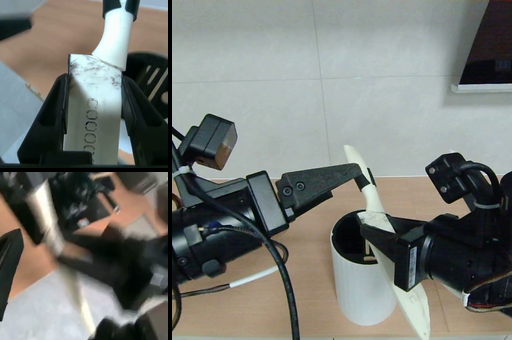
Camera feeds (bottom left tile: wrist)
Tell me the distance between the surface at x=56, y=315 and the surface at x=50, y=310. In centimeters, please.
7.3 cm.

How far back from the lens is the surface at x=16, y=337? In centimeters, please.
137.4 cm.

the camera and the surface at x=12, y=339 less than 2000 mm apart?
Yes.

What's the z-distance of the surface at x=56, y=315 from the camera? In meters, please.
1.709 m.

